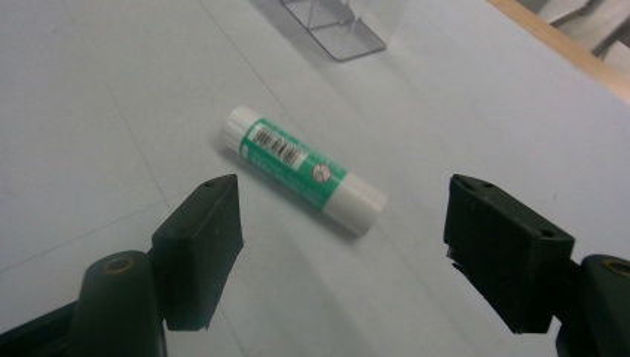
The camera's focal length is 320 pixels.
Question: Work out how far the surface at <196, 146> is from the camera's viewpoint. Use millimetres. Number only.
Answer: 190

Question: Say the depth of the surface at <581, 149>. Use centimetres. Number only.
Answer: 26.0

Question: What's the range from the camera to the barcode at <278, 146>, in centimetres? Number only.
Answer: 17.1

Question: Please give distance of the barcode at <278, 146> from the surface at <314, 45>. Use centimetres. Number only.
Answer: 12.8

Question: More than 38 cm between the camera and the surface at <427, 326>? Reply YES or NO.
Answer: NO

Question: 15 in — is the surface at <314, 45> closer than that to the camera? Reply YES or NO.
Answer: YES

